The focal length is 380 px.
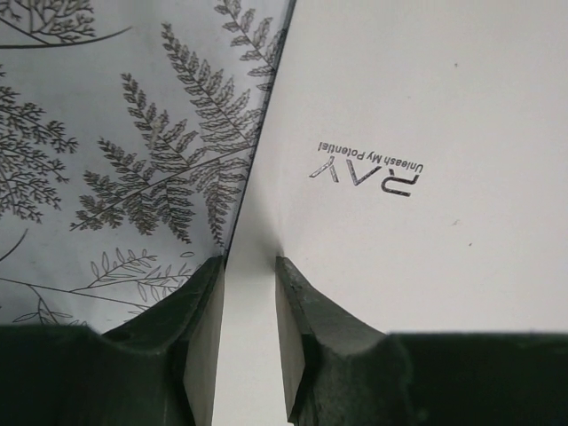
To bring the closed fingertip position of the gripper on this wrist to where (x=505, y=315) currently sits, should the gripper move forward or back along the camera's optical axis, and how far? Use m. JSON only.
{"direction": "forward", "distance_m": 0.044}

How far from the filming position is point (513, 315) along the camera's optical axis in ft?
0.637

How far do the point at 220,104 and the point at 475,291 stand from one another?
0.143m

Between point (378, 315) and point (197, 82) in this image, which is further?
point (378, 315)

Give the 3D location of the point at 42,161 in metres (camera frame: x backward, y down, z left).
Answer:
(-0.108, -0.016, 0.072)

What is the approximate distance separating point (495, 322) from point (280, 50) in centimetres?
16.6

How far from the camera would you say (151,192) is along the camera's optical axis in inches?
4.89

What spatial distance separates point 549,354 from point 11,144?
0.416 ft

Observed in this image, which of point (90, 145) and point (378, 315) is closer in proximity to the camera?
point (90, 145)

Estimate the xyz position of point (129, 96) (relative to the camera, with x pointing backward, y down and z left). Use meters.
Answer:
(-0.108, -0.034, 0.045)

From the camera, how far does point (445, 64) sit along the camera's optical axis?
129mm

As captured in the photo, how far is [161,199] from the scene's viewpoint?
127 millimetres

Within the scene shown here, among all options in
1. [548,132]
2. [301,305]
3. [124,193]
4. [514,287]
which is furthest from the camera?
[514,287]

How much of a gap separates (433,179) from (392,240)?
0.028 m

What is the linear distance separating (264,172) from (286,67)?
0.034 meters

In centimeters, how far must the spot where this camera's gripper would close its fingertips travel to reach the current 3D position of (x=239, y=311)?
2.1

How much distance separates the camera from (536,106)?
14.5 cm

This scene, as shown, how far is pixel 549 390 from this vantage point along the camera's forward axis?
0.106ft

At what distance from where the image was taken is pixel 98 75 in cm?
10.3

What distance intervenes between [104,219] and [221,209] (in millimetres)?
40

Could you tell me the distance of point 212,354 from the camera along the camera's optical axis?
0.324ft

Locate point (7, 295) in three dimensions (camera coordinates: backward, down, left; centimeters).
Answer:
(-12.5, 2.9, 9.7)

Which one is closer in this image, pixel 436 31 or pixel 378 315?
pixel 436 31

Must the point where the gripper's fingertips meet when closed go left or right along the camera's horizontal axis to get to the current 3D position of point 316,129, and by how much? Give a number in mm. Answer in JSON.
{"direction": "right", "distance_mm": 24}

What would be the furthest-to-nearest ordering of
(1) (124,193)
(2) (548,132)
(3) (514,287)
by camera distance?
1. (3) (514,287)
2. (2) (548,132)
3. (1) (124,193)

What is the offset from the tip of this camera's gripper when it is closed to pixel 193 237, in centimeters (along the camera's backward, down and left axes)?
(1.0, -1.1, 1.9)

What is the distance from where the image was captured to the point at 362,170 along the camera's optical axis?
14.0 centimetres
